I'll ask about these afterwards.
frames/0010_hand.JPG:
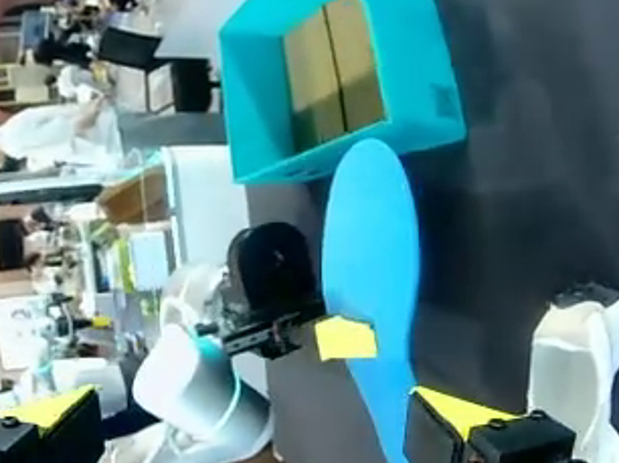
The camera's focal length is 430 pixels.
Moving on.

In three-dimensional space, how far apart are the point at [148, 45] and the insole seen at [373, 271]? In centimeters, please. 213.7 cm.
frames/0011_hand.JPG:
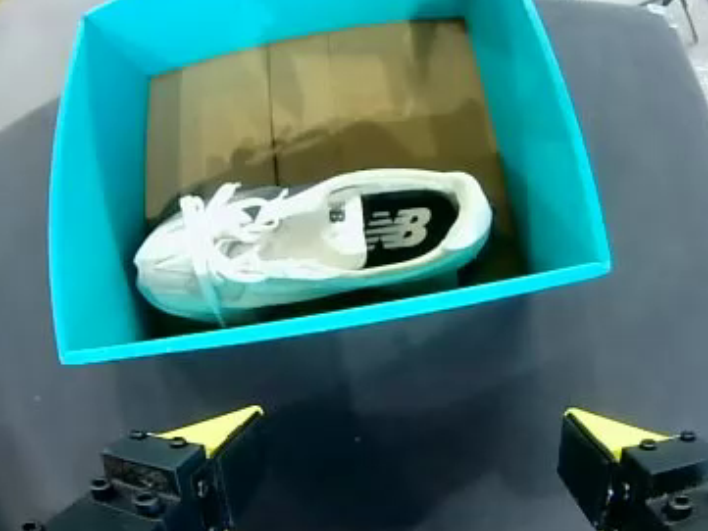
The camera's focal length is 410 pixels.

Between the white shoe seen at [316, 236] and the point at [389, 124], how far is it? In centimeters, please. 16.3 cm.
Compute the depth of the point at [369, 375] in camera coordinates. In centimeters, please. 35.2 cm.
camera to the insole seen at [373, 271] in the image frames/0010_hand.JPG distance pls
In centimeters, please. 26.4 cm.
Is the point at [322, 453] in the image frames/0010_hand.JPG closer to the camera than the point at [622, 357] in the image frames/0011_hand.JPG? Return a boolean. False
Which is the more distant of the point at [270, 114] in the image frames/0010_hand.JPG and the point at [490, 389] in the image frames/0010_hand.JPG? The point at [270, 114] in the image frames/0010_hand.JPG.
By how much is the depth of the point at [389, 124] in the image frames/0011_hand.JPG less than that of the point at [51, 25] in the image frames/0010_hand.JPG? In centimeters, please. 402.4 cm.
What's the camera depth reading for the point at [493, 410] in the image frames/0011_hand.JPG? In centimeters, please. 34.0 cm.
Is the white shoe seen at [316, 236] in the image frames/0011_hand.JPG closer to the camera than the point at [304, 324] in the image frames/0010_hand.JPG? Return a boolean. True
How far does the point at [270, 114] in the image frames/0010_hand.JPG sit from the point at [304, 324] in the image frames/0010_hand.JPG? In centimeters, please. 51.2 cm.
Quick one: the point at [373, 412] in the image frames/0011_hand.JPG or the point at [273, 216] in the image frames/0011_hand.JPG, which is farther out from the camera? The point at [373, 412] in the image frames/0011_hand.JPG.
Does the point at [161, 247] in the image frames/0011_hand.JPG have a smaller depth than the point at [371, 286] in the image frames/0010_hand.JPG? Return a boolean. False
